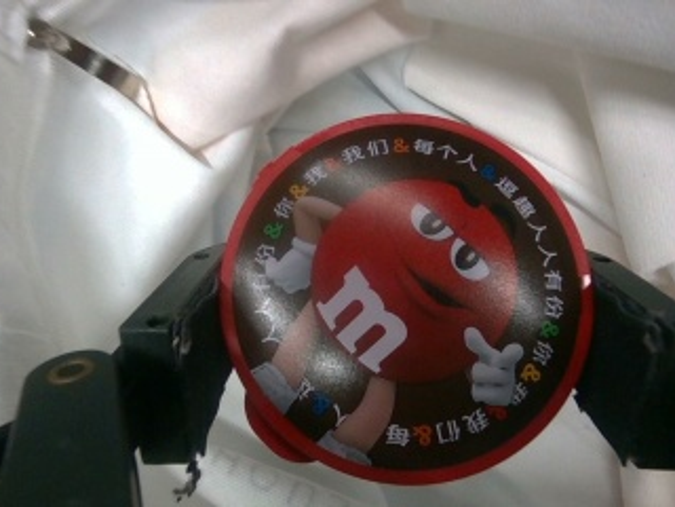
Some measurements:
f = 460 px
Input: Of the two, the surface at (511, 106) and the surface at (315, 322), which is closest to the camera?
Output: surface at (315, 322)
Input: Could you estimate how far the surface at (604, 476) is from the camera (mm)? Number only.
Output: 182
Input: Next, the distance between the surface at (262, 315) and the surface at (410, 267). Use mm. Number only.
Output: 28
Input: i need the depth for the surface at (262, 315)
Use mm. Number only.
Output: 83
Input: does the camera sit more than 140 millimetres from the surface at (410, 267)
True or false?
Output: false
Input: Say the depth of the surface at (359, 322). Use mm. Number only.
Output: 82
